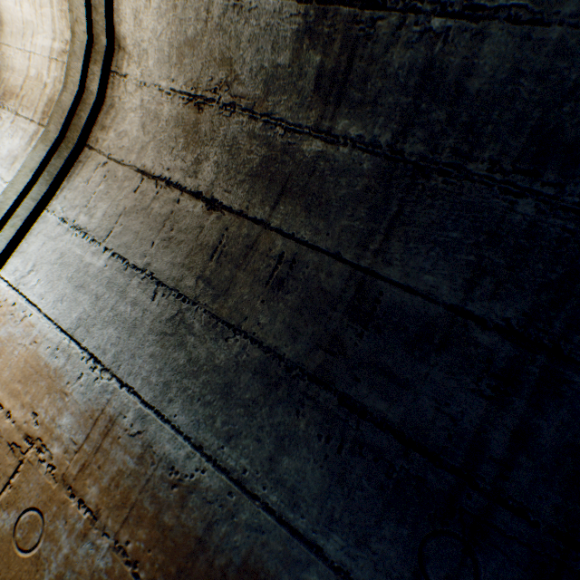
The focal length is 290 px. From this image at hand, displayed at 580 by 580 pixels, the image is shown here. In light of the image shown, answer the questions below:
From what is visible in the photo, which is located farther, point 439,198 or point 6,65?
point 6,65

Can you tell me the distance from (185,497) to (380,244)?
878 millimetres

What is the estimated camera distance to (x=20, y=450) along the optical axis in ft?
3.16

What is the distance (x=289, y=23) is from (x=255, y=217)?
572mm

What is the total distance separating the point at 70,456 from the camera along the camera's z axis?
2.99 ft

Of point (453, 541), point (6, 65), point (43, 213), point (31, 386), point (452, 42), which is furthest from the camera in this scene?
point (6, 65)

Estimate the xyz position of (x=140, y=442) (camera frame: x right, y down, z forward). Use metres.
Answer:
(-0.45, 0.46, 0.87)

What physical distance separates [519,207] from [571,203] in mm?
95

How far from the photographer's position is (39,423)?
0.98m

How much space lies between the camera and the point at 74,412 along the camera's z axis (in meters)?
0.95

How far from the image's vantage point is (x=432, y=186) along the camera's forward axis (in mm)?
772

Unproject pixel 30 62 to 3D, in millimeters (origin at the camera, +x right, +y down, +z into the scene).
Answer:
(-1346, -1182, 1504)

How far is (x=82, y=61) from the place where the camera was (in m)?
1.23

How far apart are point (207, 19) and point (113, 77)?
55 cm

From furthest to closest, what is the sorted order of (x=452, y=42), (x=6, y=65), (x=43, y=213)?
(x=6, y=65) > (x=43, y=213) > (x=452, y=42)

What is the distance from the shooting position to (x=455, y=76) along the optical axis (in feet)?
2.33

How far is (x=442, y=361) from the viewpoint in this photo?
2.35ft

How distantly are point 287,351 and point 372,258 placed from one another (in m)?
0.35

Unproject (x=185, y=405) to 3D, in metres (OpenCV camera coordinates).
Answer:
(-0.31, 0.34, 0.86)

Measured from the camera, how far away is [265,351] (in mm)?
847

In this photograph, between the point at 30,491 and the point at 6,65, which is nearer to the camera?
the point at 30,491

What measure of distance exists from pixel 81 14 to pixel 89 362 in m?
1.40

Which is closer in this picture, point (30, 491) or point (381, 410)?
point (381, 410)
